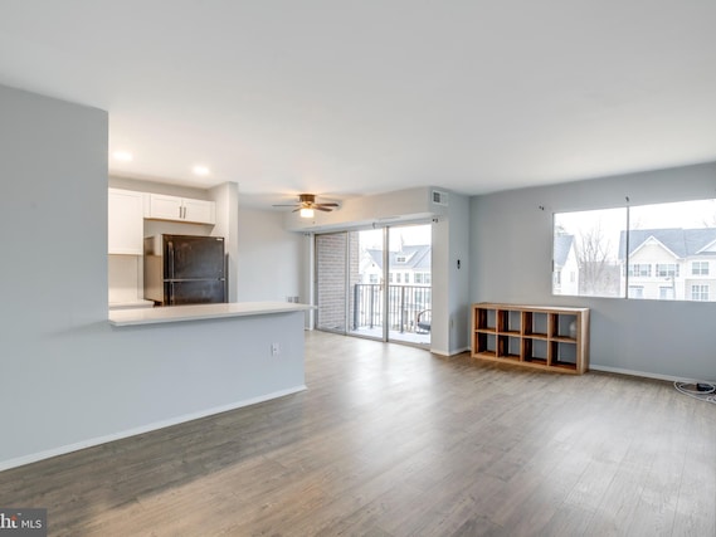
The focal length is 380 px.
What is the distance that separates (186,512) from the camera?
2037 mm

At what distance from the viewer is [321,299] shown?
7963 mm

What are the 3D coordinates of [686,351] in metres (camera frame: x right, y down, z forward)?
(3.69, 0.93, 4.28)

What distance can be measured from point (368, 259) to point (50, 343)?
514 cm

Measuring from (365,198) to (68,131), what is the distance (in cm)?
409

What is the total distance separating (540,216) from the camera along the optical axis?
538 cm

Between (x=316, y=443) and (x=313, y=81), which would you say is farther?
(x=316, y=443)

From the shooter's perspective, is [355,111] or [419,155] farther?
[419,155]

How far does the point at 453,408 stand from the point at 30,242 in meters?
3.55

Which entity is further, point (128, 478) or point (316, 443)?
point (316, 443)

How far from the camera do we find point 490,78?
2.33 metres

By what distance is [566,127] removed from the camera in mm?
3108

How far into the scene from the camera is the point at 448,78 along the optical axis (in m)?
2.34

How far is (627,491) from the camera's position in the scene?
224 cm

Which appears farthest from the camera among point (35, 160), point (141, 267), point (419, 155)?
point (141, 267)

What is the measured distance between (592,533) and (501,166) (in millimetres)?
3508

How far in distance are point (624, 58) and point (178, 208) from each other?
4.74 meters

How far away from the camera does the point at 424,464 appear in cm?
254

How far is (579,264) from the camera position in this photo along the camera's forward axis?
507 cm

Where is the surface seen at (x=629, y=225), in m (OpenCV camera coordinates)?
(3.34, -0.53, 4.67)

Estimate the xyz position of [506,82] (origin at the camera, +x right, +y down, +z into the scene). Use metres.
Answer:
(0.92, -1.16, 2.38)

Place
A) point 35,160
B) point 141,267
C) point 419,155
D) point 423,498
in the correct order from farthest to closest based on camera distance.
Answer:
1. point 141,267
2. point 419,155
3. point 35,160
4. point 423,498

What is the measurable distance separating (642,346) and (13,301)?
6.05 metres
